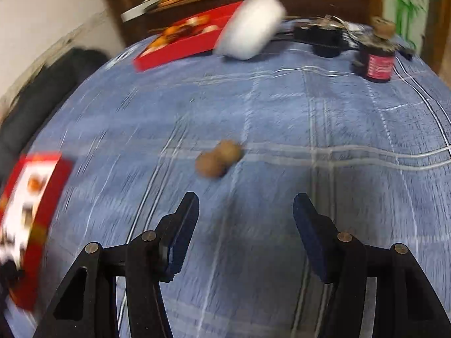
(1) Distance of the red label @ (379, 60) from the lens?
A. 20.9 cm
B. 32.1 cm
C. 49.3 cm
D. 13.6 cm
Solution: A.
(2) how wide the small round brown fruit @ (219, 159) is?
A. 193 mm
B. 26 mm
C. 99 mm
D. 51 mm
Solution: B.
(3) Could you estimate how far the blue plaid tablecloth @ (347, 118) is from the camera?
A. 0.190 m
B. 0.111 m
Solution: A.
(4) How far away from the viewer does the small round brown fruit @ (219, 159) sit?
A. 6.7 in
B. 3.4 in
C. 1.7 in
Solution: A.
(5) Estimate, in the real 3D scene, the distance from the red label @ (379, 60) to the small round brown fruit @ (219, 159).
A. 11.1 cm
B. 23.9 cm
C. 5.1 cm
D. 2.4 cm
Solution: B.
